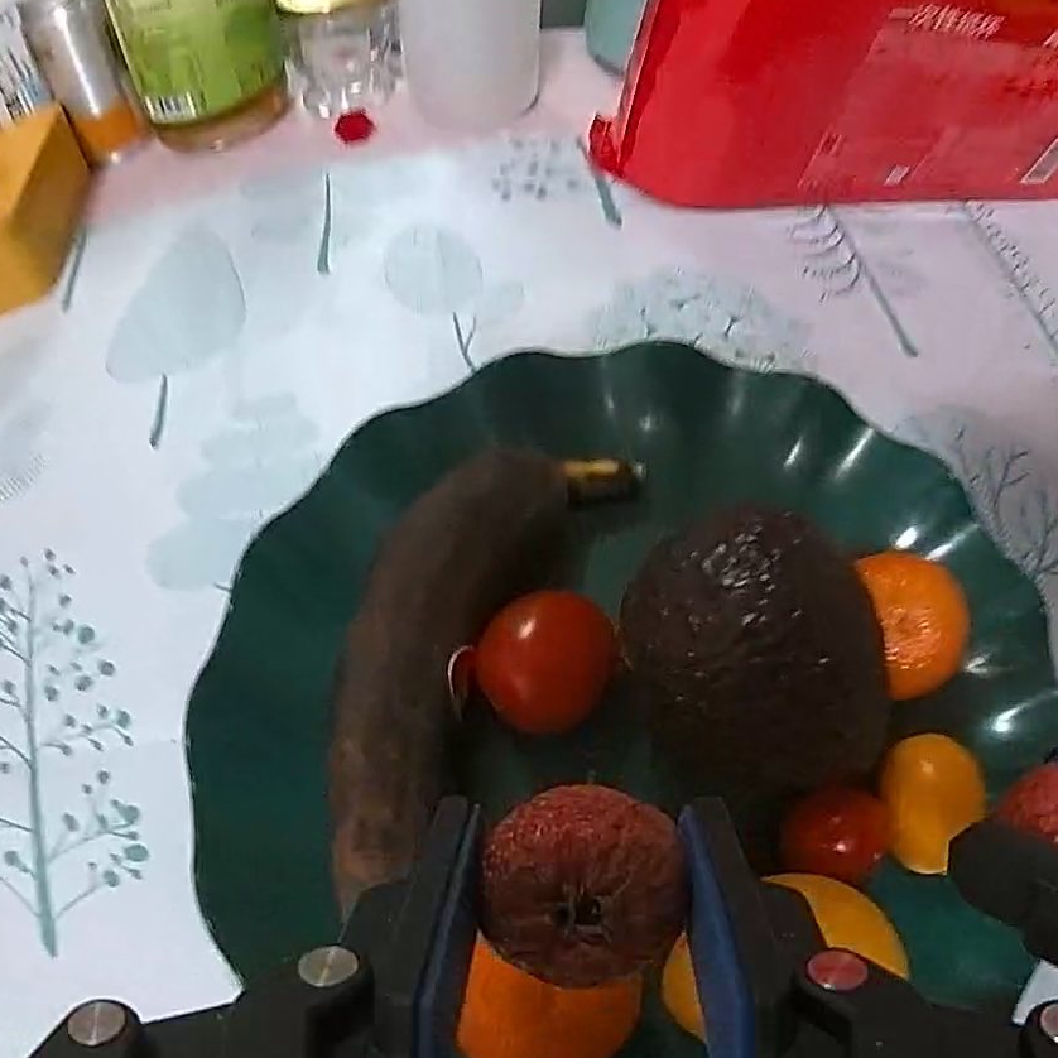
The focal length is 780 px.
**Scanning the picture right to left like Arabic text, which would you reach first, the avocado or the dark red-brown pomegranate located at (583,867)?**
the avocado

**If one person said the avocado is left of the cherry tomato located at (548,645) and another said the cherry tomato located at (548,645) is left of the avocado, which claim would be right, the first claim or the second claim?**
the second claim

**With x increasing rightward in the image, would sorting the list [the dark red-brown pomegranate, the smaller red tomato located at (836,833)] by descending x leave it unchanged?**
no

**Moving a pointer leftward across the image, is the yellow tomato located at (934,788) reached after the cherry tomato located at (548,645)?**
no

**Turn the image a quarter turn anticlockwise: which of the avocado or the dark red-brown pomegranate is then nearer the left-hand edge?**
the avocado

